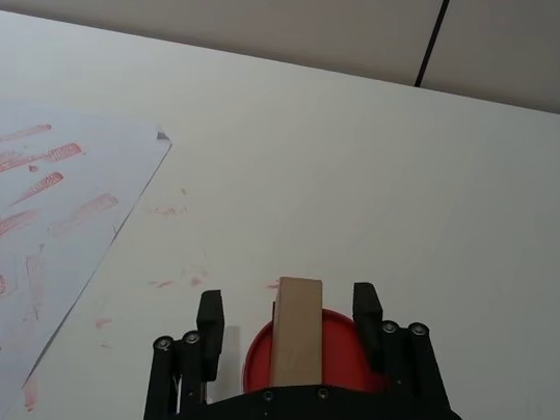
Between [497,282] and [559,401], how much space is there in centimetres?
6.4

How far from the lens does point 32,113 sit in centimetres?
28.8

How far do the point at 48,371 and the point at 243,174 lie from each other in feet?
0.50

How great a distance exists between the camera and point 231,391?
7.42 inches

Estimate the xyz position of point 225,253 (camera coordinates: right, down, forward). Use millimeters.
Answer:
(-31, 24, 234)

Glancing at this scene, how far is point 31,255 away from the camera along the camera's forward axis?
8.74 inches

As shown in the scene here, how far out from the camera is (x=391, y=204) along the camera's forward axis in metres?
0.27

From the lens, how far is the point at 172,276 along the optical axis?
0.22 meters

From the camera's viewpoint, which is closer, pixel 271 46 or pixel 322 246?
pixel 322 246

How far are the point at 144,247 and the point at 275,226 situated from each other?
0.08 meters

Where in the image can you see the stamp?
(297, 338)

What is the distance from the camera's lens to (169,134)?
0.941 ft

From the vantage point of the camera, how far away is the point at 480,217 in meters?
0.27

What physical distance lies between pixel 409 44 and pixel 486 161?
125mm

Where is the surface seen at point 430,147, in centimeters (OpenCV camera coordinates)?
(11.3, -4.7, 30.4)

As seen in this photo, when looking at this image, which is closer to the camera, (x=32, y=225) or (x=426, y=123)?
(x=32, y=225)

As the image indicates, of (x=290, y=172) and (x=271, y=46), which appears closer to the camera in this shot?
(x=290, y=172)

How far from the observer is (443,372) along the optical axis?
7.98 inches
